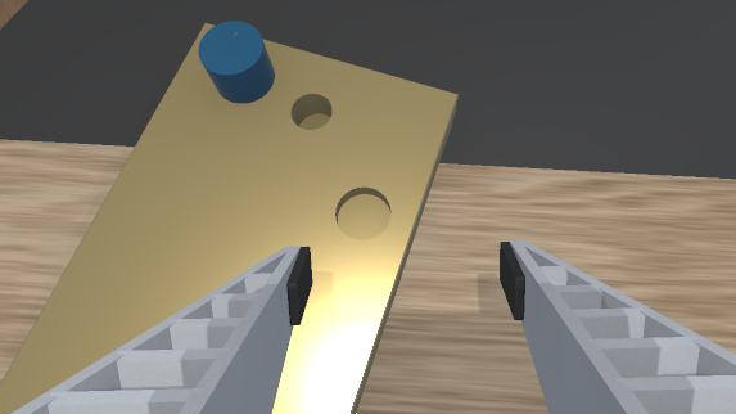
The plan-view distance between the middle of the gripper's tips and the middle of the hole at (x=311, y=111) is 7.4 centimeters.
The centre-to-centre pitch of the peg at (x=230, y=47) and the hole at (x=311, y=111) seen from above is 2.9 centimeters.
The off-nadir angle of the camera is 19°.
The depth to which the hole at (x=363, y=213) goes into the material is 0.7 centimeters.
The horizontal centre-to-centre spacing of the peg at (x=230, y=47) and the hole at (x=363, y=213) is 6.8 centimeters.
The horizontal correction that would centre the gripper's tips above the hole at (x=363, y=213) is 3.1 centimeters.
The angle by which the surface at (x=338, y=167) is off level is 0°.
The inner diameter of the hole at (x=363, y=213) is 1.8 centimeters.
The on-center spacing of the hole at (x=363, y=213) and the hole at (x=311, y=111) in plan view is 4.3 centimeters.
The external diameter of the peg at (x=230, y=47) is 2.2 centimeters.
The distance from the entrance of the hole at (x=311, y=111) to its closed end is 1.5 centimeters.
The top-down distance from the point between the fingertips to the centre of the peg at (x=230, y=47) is 9.9 centimeters.
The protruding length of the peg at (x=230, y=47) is 1.9 centimeters.
